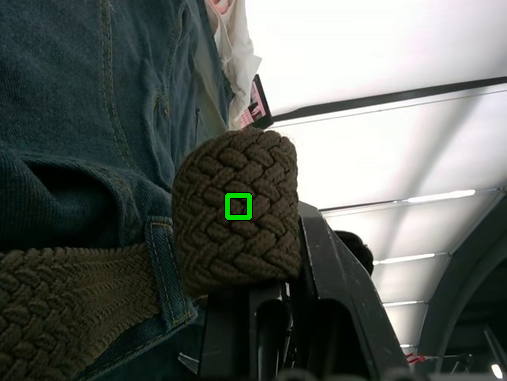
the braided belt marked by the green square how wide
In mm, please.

about 29 millimetres

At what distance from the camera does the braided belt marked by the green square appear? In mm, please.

about 66 millimetres

